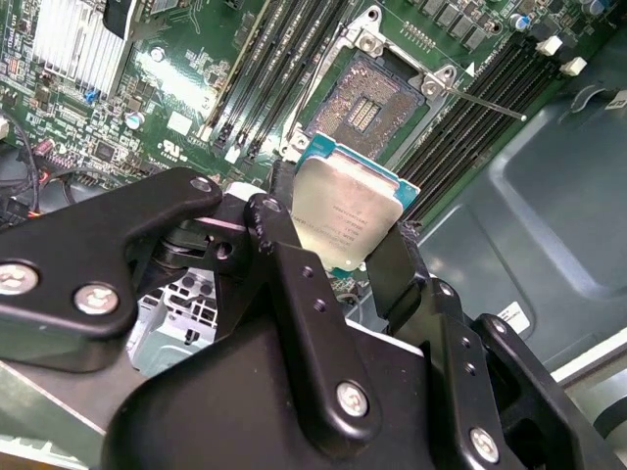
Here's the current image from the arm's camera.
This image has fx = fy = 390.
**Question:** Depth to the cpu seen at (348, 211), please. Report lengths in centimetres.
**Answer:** 14.6

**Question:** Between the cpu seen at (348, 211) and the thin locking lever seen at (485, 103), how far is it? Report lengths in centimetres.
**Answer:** 14.3

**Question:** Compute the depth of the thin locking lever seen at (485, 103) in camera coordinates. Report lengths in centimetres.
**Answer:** 23.1

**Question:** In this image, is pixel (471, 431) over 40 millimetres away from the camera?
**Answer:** yes

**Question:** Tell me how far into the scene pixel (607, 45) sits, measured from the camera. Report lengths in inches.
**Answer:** 8.5

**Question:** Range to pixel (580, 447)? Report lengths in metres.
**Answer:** 0.081

